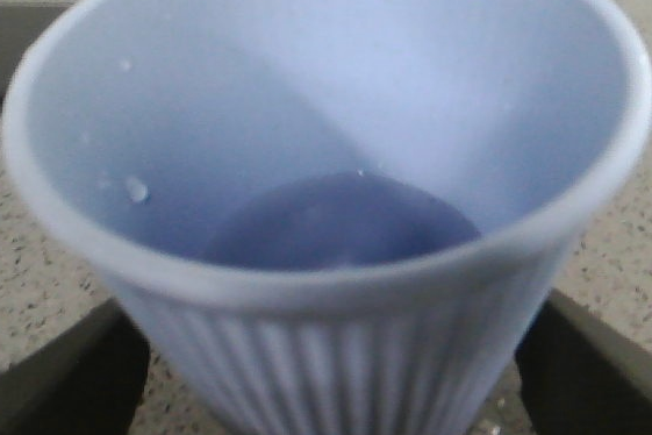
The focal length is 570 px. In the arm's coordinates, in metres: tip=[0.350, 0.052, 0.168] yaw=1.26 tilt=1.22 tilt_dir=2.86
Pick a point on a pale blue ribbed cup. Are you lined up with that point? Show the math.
Pale blue ribbed cup: at (446, 63)
Where the gripper would land if lowered vertically: (363, 429)
Gap right in the picture ≈ 0.026 m
Gap up in the picture ≈ 0.031 m
Picture right, in the arm's axes = (cos(yaw), sin(yaw)) = (cos(1.26), sin(1.26)) = (0.306, 0.952)
Picture up, in the arm's axes = (-sin(yaw), cos(yaw)) = (-0.952, 0.306)
Move = gap right · picture right + gap up · picture up = 0.026 · (0.306, 0.952) + 0.031 · (-0.952, 0.306) = (-0.022, 0.034) m
New position = tip + move = (0.350, 0.052) + (-0.022, 0.034) = (0.328, 0.086) m
Length of the move = √((-0.022)² + 0.034²) = 0.040 m
Lined up (within 0.02 m)? 0.040 ≥ 0.02, so no
